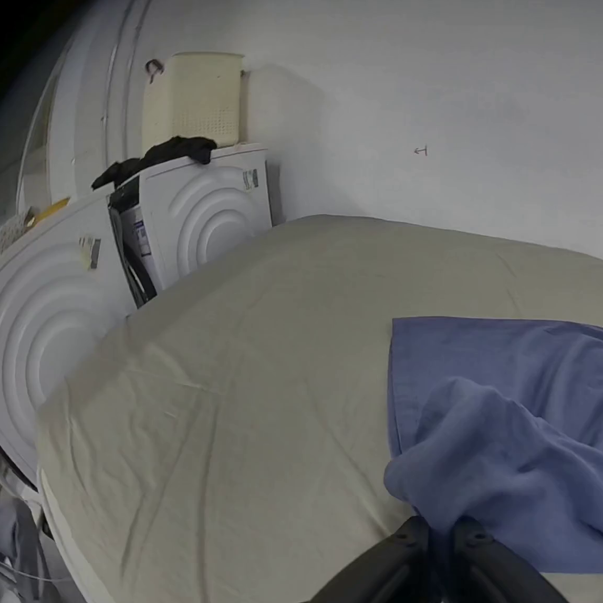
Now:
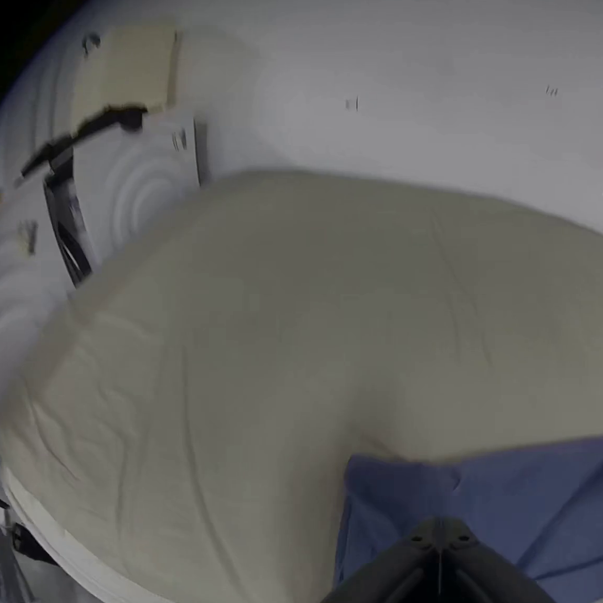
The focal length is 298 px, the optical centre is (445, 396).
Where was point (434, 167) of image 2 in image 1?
[506, 218]
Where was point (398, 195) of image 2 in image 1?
[467, 246]
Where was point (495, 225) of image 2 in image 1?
[569, 280]
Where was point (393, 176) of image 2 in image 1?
[465, 227]
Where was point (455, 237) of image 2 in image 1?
[525, 292]
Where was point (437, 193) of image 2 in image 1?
[509, 245]
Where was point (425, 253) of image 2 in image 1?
[490, 310]
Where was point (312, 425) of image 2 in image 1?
[325, 507]
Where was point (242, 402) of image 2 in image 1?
[258, 464]
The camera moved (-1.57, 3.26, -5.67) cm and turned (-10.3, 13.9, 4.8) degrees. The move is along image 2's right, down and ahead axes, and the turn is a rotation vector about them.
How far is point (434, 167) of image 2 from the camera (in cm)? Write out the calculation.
Match in image 1: (506, 218)
Lens distortion: too large to triangulate
Estimated depth: about 84.4 cm
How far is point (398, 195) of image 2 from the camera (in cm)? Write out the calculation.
Match in image 1: (467, 246)
Lens distortion: too large to triangulate
Estimated depth: about 66.8 cm
